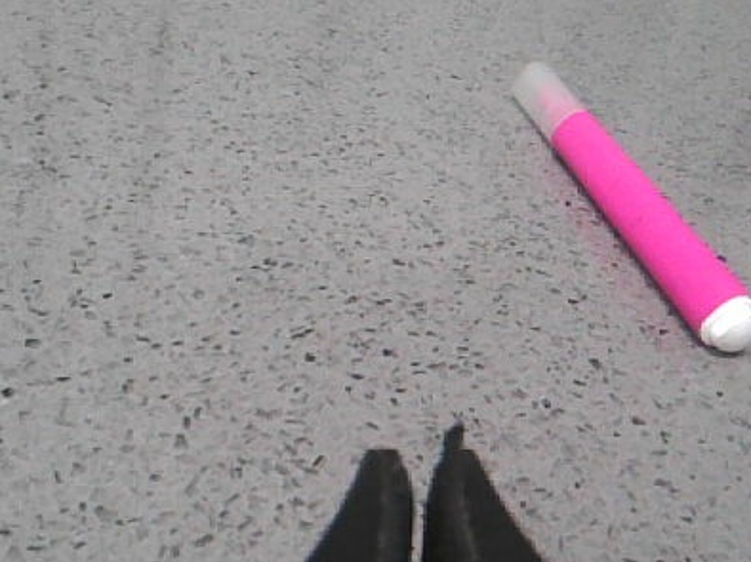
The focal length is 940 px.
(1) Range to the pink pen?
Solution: Approx. 260 mm
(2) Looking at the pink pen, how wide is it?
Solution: Approx. 16 mm
